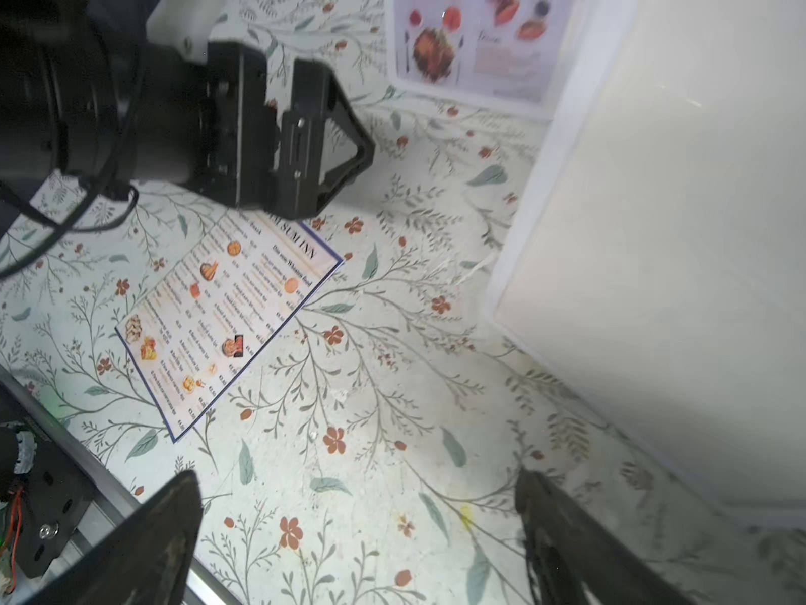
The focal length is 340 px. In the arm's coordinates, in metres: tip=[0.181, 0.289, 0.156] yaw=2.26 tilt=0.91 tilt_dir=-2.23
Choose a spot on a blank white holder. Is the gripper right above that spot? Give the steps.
Blank white holder: at (708, 263)
Spot straight below the gripper: (425, 472)
Error right in the picture ≈ 0.118 m
Error up in the picture ≈ 0.070 m
Picture right, in the arm's axes = (cos(yaw), sin(yaw)) = (cos(2.26), sin(2.26)) = (-0.636, 0.772)
Picture up, in the arm's axes = (-sin(yaw), cos(yaw)) = (-0.772, -0.636)
Move = error right × picture right + error up × picture up = 0.118 × (-0.636, 0.772) + 0.070 × (-0.772, -0.636) = (-0.129, 0.047) m
Goal = tip + move = (0.181, 0.289) + (-0.129, 0.047) = (0.052, 0.336) m
Length of the move = √((-0.129)² + 0.047²) = 0.137 m
Lined up (within 0.02 m)? 0.137 ≥ 0.02, so no
